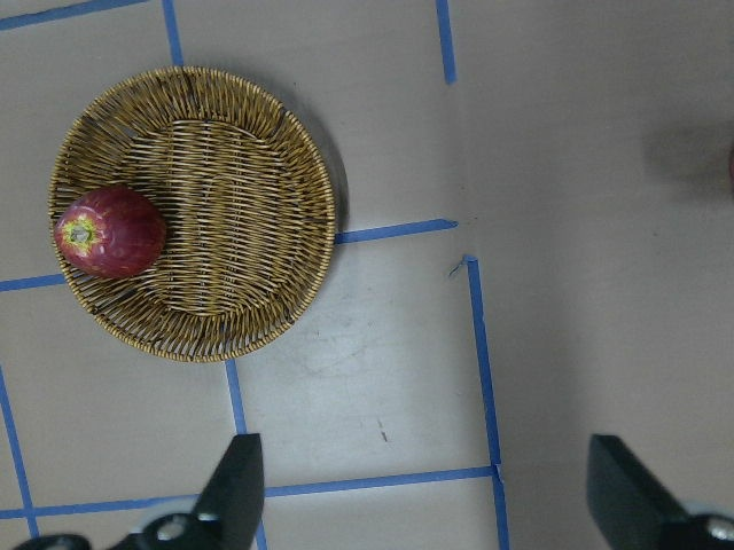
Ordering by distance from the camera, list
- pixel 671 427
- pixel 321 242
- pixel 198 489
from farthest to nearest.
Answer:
1. pixel 198 489
2. pixel 671 427
3. pixel 321 242

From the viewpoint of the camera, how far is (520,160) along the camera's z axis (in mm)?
468

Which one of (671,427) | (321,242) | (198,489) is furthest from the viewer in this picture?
(198,489)

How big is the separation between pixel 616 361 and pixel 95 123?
50.7cm

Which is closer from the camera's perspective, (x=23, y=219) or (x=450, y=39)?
(x=450, y=39)

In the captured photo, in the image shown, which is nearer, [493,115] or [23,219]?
[493,115]

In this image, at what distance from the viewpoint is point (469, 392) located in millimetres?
495

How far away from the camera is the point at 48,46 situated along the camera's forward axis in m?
0.486

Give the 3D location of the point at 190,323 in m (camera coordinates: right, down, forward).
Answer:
(-0.166, 0.044, 0.494)

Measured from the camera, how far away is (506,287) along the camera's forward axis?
48.1 centimetres

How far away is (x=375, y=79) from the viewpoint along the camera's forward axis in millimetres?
469

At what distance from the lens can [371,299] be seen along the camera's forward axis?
1.612 ft

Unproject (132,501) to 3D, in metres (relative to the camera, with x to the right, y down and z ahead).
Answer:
(-0.238, 0.225, 0.531)

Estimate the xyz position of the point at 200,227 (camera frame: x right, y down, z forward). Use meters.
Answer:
(-0.156, -0.045, 0.488)

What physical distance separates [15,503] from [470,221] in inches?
21.15

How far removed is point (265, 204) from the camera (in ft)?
1.583

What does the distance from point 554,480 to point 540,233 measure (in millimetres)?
232

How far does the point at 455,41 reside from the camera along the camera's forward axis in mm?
461

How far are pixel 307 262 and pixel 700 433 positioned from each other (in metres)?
0.388

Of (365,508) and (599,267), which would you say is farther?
(365,508)

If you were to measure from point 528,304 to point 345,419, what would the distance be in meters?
0.202

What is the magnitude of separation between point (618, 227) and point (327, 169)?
26.3 centimetres

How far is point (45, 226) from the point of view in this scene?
0.505 m
